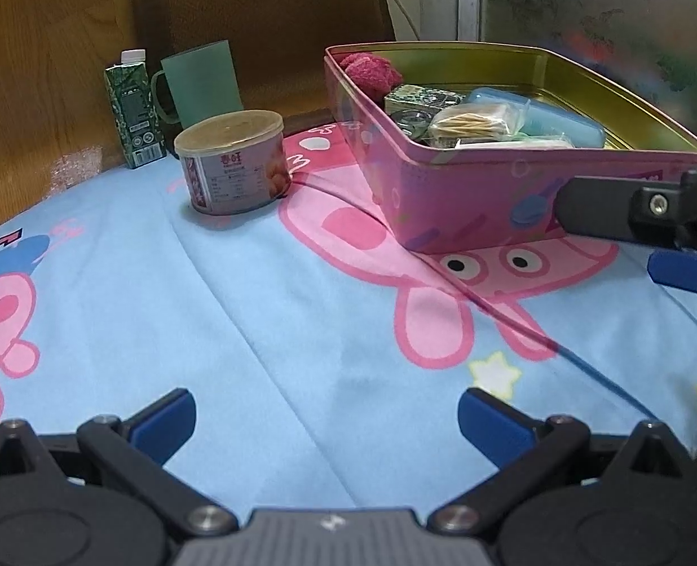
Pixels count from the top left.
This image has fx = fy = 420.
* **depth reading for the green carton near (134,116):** 39.1 centimeters
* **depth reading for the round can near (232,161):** 27.9 centimeters
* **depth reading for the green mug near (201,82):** 41.3 centimeters
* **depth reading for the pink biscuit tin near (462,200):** 23.5 centimeters
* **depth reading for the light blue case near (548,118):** 34.8 centimeters
